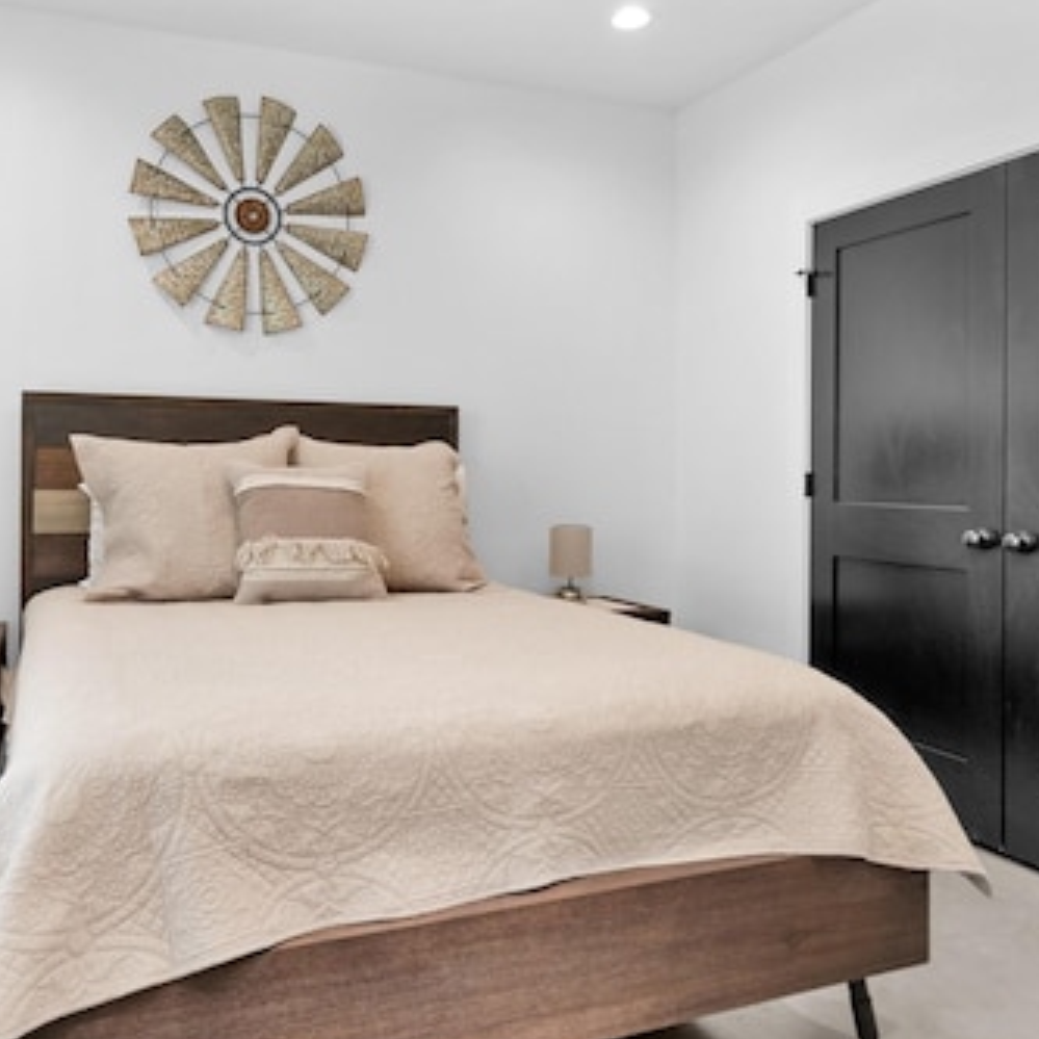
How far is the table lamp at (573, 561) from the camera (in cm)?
392.8
